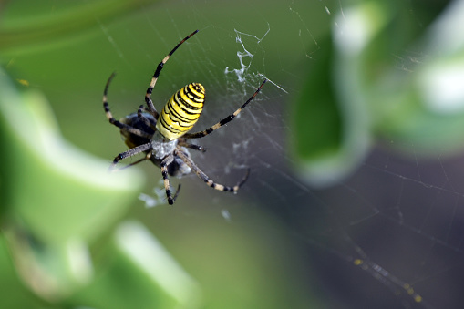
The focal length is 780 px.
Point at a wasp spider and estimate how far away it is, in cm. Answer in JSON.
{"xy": [169, 130], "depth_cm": 11.9}
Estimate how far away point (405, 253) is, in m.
0.158
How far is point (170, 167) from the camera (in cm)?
13.2
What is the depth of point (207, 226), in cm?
14.7
